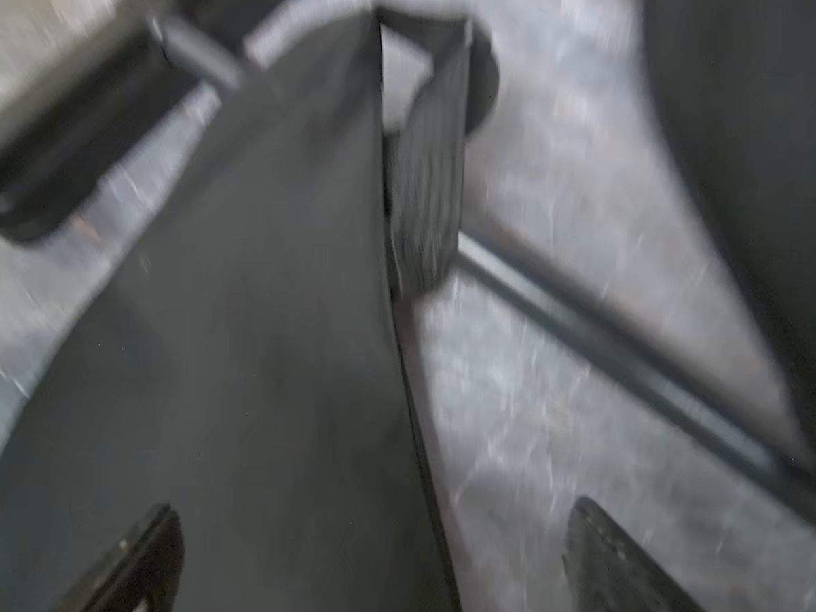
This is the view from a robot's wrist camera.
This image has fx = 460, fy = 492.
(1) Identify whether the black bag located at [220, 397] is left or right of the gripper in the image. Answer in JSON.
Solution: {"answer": "left"}
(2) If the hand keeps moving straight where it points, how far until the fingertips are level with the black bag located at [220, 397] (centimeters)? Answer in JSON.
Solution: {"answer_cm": 6.8}
